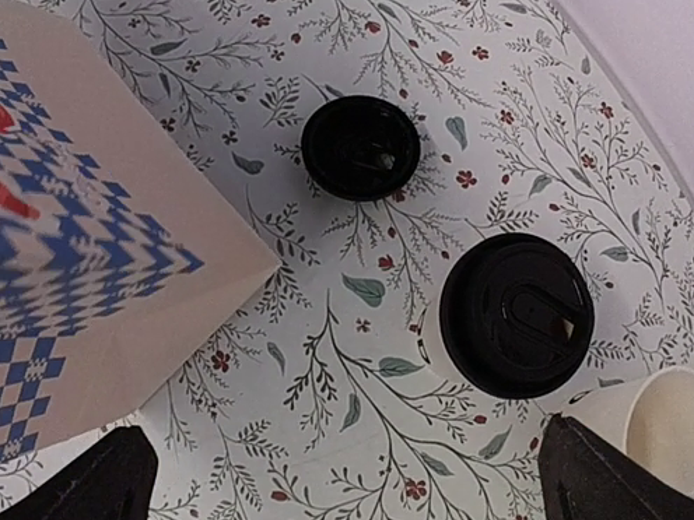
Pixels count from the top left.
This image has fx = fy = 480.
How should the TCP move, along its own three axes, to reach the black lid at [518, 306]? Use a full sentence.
It's 8.9 cm to the right, 5.0 cm down and 11.9 cm forward in the gripper's frame.

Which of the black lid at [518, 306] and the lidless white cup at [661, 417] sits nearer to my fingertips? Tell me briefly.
That would be the black lid.

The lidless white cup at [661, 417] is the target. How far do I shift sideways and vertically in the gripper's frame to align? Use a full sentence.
Move the gripper 20.8 cm to the right and 13.6 cm down.

